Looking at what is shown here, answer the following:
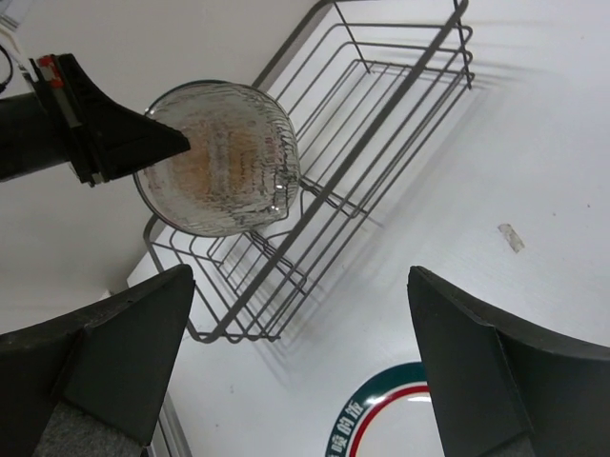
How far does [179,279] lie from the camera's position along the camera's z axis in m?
0.134

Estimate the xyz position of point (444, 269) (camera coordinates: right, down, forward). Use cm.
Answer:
(12.0, 4.1, 34.3)

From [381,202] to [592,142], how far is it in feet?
0.654

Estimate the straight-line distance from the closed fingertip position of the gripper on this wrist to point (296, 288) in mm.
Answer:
265

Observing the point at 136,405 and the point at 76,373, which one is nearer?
the point at 76,373

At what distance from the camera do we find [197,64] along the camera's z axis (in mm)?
649

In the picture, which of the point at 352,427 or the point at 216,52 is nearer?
the point at 352,427

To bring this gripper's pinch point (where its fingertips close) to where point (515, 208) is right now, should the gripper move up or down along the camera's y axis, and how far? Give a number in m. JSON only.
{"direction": "up", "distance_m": 0.034}

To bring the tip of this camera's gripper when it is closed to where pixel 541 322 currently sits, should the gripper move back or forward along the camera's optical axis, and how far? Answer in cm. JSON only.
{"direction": "forward", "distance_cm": 12.9}

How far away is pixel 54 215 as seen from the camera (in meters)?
0.619

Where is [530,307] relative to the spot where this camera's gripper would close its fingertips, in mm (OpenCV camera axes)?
(173, 45, 137)

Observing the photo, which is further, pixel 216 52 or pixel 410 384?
pixel 216 52

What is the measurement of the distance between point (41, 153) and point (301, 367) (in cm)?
29.8

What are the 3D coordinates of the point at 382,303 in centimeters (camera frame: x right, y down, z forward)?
(6.7, 7.6, 36.5)

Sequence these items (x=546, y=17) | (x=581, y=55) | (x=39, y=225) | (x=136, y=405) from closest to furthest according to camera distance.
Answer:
1. (x=136, y=405)
2. (x=581, y=55)
3. (x=546, y=17)
4. (x=39, y=225)

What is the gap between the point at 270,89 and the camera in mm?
719

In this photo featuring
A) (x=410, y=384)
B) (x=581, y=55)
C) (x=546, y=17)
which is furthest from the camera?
(x=546, y=17)

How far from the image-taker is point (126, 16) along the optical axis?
566 mm

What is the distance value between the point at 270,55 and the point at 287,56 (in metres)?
0.033

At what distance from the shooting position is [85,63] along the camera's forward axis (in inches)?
22.09

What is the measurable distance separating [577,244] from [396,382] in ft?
0.590

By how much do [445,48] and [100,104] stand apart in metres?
0.409

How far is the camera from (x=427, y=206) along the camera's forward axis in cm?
38.6

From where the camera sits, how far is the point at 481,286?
0.316 metres

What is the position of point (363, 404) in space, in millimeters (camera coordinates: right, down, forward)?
(43, 153, 319)

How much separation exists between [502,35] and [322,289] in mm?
361

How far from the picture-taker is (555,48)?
381 millimetres
